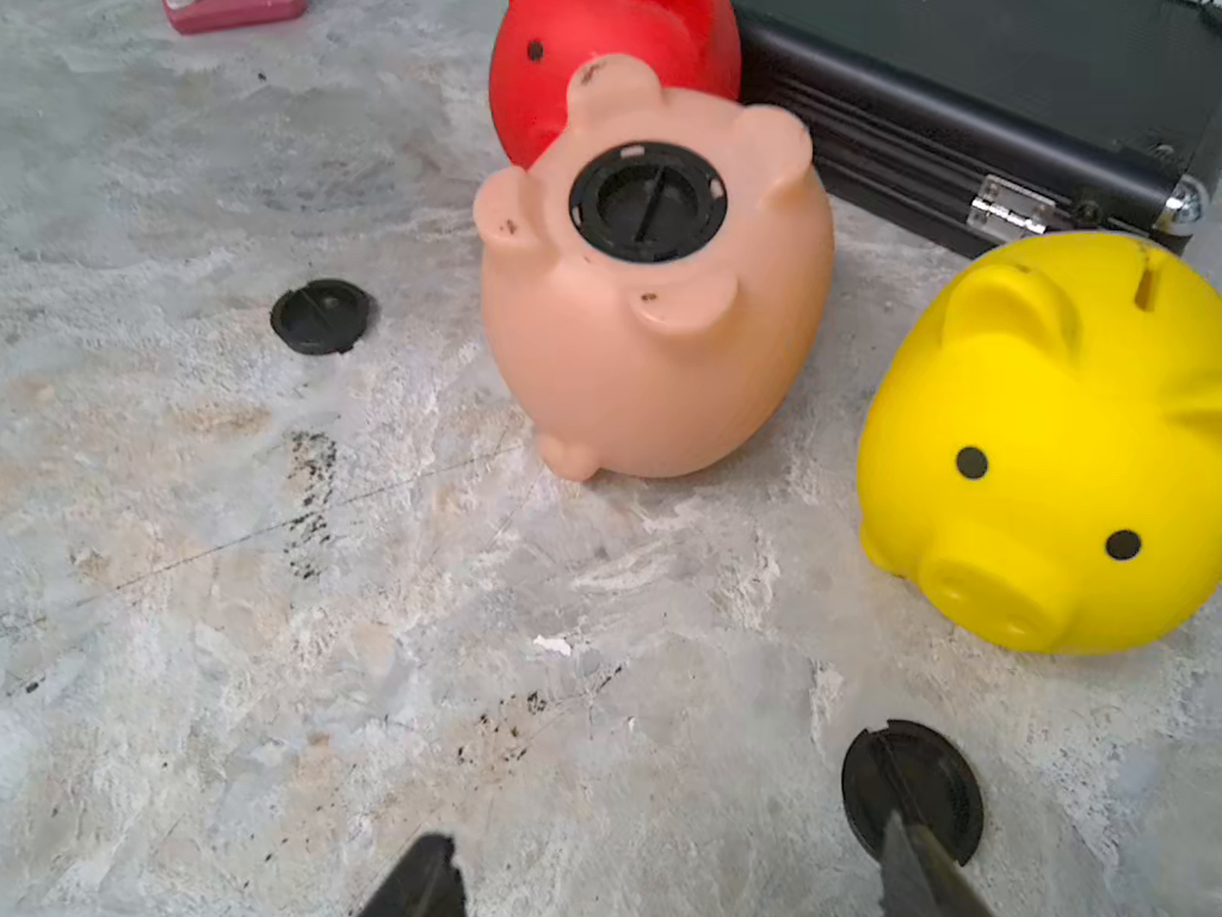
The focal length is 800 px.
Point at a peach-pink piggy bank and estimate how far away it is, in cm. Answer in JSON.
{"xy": [659, 241], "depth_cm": 22.2}
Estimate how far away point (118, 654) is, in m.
0.224
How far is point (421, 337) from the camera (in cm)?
31.1
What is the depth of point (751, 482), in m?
0.282
